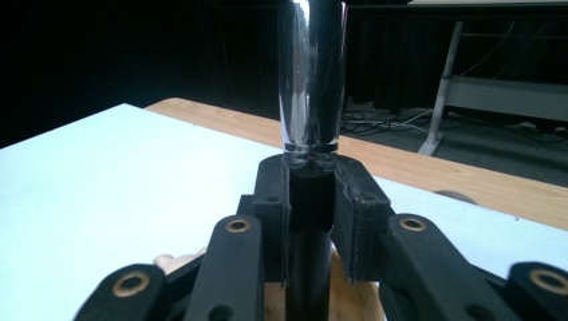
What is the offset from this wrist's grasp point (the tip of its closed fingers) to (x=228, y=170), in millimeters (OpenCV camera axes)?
(-72, 2, 222)

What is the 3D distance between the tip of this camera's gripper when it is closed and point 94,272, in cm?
20.8

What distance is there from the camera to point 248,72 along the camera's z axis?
4.916ft

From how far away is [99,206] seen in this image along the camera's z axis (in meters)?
0.293

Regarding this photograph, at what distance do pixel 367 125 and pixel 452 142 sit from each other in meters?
0.493

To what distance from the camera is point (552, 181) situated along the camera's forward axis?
1.299 meters

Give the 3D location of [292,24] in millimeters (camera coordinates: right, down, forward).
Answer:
(3, -36, 77)

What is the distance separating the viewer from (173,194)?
0.302m

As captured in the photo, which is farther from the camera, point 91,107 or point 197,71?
point 197,71

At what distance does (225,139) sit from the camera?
1.306 feet

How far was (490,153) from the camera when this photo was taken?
1511 millimetres

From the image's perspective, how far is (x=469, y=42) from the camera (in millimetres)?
1469

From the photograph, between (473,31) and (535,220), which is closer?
(535,220)

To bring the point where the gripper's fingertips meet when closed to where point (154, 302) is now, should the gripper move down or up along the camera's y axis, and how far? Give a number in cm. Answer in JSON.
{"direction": "down", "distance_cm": 1.8}

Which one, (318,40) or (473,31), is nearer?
(318,40)

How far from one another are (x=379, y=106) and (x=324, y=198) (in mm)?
2063

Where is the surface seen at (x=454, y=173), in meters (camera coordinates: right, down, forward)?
(0.194, 0.013, 0.326)

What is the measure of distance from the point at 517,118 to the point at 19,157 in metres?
2.121

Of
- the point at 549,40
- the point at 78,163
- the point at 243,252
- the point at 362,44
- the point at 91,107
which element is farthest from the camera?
the point at 362,44

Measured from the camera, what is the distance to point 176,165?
0.350m

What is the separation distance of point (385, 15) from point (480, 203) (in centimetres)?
79.9

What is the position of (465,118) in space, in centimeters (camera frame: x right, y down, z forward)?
(113.6, -26.8, 179.6)

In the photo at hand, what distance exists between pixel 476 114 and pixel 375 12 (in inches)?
48.54

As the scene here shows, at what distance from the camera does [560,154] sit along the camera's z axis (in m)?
1.462

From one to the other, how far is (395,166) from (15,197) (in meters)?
0.427

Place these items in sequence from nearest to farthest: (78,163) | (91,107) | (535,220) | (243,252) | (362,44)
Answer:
(243,252)
(535,220)
(78,163)
(91,107)
(362,44)

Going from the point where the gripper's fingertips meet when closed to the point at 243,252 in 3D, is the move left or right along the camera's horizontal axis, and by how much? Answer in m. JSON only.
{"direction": "left", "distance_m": 0.017}
